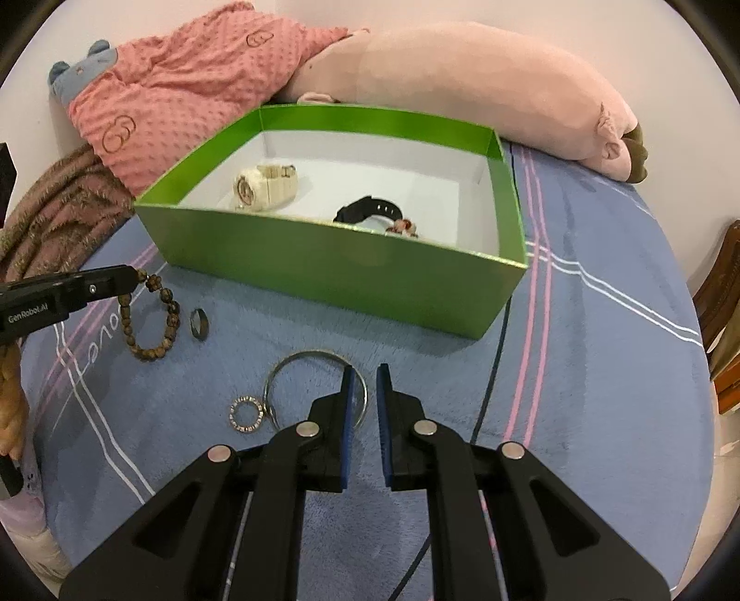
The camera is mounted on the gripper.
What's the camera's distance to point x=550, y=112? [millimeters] 286
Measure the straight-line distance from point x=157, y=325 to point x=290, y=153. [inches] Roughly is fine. 10
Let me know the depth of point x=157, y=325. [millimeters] 182
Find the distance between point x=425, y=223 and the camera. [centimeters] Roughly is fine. 24
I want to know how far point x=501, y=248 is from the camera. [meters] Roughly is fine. 0.17
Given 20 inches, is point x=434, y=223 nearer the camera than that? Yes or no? yes
